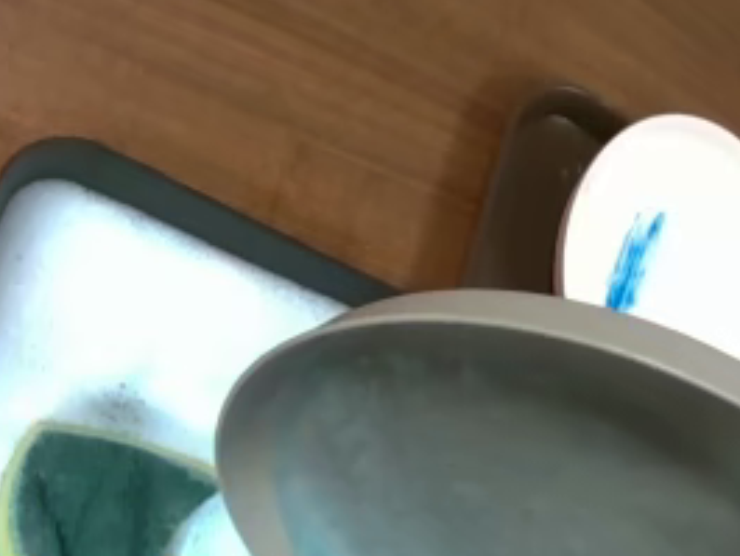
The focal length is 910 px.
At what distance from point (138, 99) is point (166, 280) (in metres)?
0.076

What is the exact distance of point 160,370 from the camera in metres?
0.359

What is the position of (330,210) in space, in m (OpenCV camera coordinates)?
(-0.016, -0.030, 0.414)

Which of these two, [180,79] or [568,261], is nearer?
[180,79]

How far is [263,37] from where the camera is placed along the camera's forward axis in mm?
416

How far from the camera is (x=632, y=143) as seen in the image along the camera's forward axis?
1.583ft

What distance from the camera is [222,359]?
371mm

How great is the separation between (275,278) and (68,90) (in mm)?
106

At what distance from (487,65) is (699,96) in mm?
165

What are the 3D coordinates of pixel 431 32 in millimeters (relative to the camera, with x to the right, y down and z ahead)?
(32, -124, 461)

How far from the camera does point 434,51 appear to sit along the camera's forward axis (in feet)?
1.507

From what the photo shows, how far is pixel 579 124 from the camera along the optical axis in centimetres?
49.1

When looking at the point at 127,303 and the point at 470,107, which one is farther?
the point at 470,107

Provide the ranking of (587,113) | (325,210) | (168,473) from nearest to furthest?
(168,473), (325,210), (587,113)

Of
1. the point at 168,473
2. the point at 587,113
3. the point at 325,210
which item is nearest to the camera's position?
the point at 168,473

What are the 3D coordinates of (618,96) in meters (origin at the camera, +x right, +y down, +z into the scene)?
(0.145, -0.106, 0.515)

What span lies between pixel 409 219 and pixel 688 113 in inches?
8.73

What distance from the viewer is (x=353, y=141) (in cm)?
42.7

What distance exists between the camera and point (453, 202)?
447 millimetres

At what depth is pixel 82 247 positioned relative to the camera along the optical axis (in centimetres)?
35.4

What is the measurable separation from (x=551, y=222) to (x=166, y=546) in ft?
0.815

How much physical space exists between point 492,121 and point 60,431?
0.256 meters

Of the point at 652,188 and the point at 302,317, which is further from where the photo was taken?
the point at 652,188
